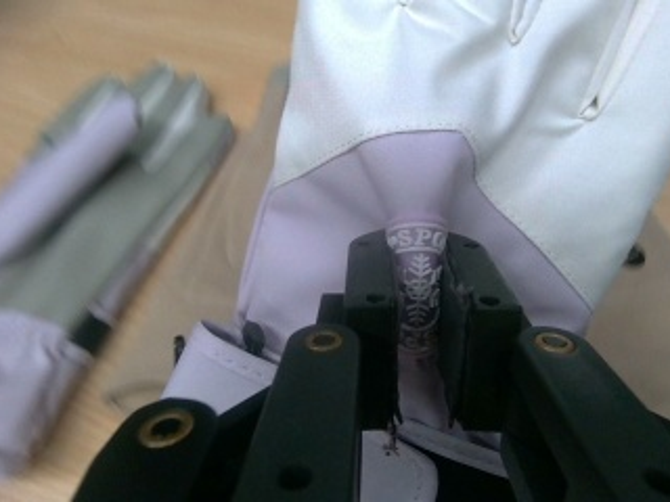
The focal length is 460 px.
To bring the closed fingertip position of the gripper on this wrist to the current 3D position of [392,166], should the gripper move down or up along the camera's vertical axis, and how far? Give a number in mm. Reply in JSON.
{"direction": "up", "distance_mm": 23}

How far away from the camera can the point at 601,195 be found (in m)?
0.107

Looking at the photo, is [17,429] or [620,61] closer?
[620,61]

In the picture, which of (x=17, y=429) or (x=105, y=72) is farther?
(x=105, y=72)

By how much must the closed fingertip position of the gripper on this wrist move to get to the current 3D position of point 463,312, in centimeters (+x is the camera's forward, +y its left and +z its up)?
(-3.6, -0.5, -0.4)

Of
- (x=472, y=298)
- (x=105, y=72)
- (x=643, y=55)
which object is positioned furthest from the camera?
(x=105, y=72)

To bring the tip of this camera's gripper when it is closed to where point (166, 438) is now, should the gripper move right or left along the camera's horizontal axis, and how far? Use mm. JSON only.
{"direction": "left", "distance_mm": 37}

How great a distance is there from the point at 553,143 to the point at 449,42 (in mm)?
39

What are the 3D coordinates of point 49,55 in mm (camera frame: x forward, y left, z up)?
(374, 225, 155)

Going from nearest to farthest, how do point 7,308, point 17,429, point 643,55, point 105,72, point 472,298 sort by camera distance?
point 472,298, point 643,55, point 17,429, point 7,308, point 105,72

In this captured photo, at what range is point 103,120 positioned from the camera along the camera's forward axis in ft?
0.793

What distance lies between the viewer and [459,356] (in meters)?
0.078

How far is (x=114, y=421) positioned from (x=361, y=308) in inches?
7.64

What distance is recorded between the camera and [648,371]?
0.187 m

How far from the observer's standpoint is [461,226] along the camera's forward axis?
0.105m

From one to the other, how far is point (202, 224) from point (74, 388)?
104 mm

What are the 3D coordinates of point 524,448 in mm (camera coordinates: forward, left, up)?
(69, -30, -31)

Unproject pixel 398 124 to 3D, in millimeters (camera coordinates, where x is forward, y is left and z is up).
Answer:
(88, -13, 25)

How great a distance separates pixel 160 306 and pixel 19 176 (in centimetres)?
9.7

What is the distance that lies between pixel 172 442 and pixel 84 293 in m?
0.197

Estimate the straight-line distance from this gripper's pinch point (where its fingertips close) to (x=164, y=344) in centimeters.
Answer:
16.5

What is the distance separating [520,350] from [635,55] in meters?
0.092

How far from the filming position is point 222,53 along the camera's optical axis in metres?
0.352

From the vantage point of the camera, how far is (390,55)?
0.091 meters

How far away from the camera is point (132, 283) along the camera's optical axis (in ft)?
0.800

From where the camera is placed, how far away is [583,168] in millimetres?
108

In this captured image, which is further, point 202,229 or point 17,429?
point 202,229
